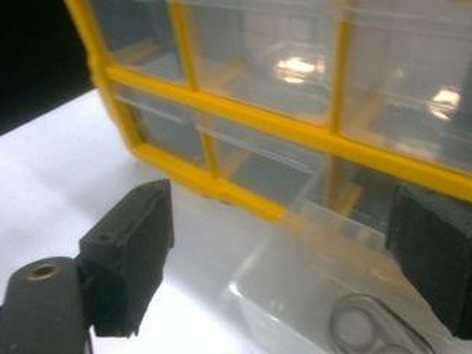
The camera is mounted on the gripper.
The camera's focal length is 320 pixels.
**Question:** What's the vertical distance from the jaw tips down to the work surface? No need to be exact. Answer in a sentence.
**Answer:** The tool tip's height over the work surface is 16 cm.

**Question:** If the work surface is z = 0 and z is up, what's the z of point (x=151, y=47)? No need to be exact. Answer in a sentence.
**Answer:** Measured up from the work surface, point (x=151, y=47) is at 15 cm.

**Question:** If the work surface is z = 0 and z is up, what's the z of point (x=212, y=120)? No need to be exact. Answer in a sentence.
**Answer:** Relative to the work surface, the height of point (x=212, y=120) is 10 cm.

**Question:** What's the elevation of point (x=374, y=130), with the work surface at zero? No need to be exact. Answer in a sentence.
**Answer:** Relative to the work surface, the height of point (x=374, y=130) is 13 cm.

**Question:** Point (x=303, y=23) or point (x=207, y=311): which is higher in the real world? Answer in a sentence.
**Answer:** The one that's higher is point (x=303, y=23).

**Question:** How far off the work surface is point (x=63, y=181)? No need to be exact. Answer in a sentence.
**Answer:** Point (x=63, y=181) is 0 cm above the work surface.

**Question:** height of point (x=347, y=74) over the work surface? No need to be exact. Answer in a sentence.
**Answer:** Measured up from the work surface, point (x=347, y=74) is at 16 cm.

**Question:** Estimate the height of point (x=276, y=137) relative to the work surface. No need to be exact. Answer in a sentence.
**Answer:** Measured up from the work surface, point (x=276, y=137) is at 11 cm.

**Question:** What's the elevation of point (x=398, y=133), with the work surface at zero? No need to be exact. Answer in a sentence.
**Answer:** Point (x=398, y=133) is 13 cm above the work surface.

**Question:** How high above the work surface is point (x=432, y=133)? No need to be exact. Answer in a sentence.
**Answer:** Relative to the work surface, the height of point (x=432, y=133) is 14 cm.

